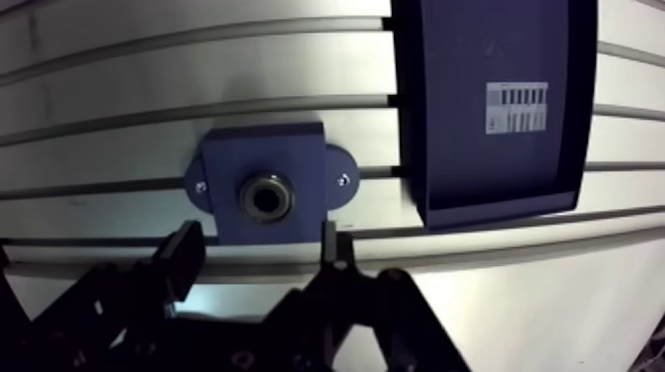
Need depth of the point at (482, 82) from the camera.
Approximately 0.224 meters.
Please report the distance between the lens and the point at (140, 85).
Approximately 0.221 meters.
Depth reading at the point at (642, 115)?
Approximately 0.244 meters.
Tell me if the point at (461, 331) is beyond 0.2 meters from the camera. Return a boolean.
True
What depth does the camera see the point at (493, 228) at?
Approximately 0.286 meters.
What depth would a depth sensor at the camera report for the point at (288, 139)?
Approximately 0.219 meters.
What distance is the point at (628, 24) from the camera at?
Approximately 0.205 meters.
